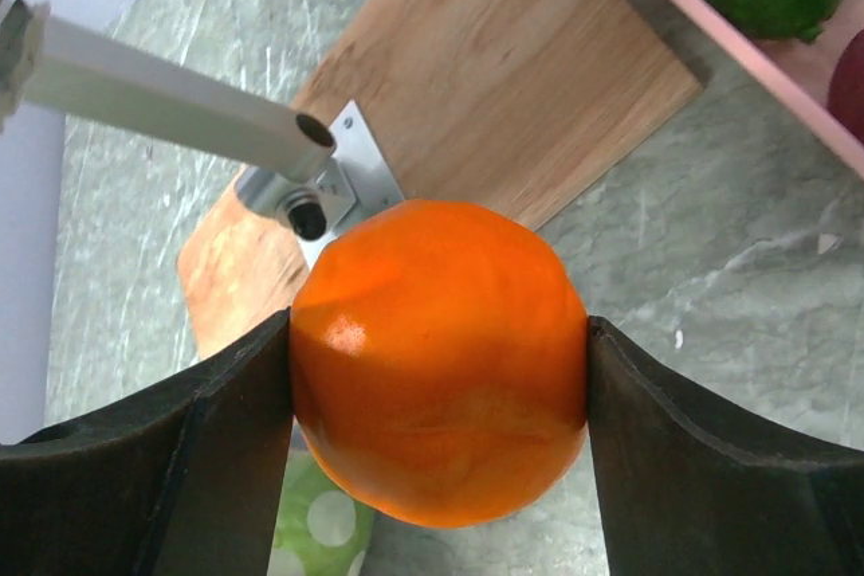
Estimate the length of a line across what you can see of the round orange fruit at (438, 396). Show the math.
Actual size ~ 7.2 cm
Edges: (438, 200), (438, 526)
Apparent size = 526 - 200 = 326 px
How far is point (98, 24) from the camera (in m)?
0.763
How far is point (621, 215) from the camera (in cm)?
29.4
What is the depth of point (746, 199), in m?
0.258
